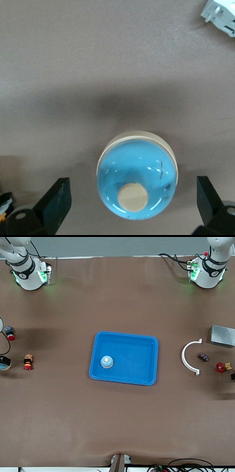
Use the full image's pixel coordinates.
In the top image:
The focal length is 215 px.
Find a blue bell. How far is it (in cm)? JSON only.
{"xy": [138, 175], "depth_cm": 14.0}
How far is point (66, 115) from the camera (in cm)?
17.0
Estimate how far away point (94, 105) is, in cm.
16.9
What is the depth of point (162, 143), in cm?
16.5
